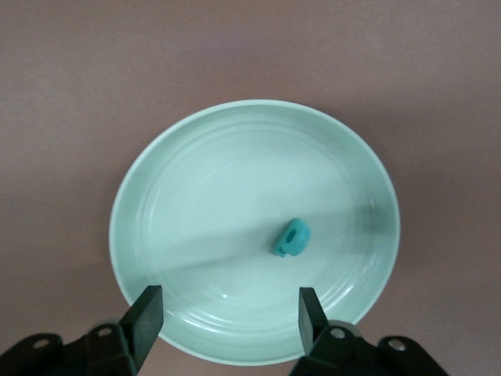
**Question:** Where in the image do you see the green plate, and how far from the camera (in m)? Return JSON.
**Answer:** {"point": [196, 196], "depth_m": 0.22}

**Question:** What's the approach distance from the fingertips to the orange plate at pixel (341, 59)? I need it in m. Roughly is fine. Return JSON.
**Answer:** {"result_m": null}

